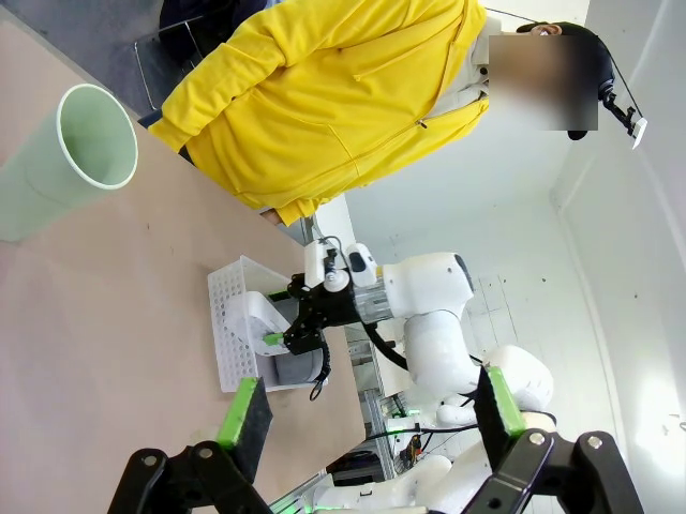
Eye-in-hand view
Tell me how far into the scene point (x=109, y=156) sits, measured from the camera. [feet] A rough figure will do. Don't use digits. One foot
3 feet: is point (x=651, y=197) farther than that from the camera? Write 1 for yes and 0 for no. 1
Can you tell how far point (x=612, y=382) is from the camera, in feet? A rough figure will do. Don't use digits. Ten feet
What depth does the camera see point (x=369, y=46) at, in feet? A rough figure will do. Don't use digits. Two feet
Say how far point (x=109, y=156) is from point (x=651, y=197). [feet] A rough figure will do. Don't use digits. Nine feet
Is point (x=483, y=142) nearer to the camera than point (x=342, y=389), or the other way round? Point (x=342, y=389)
Tell me how far into the scene point (x=642, y=209) sits, measured from the camera. [feet] A rough figure will do. Don't use digits. Seven feet
